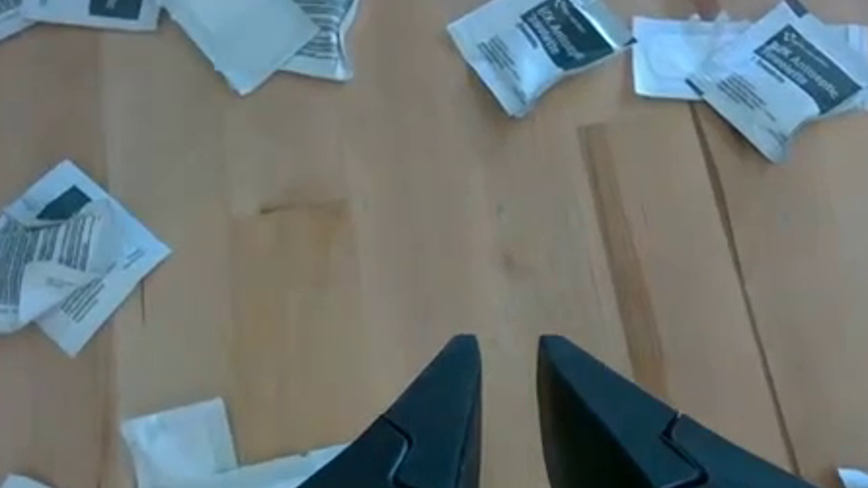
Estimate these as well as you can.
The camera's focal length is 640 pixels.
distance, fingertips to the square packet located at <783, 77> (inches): 7.3
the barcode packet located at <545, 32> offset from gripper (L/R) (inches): 0.8 right
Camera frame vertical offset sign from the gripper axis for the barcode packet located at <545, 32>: up
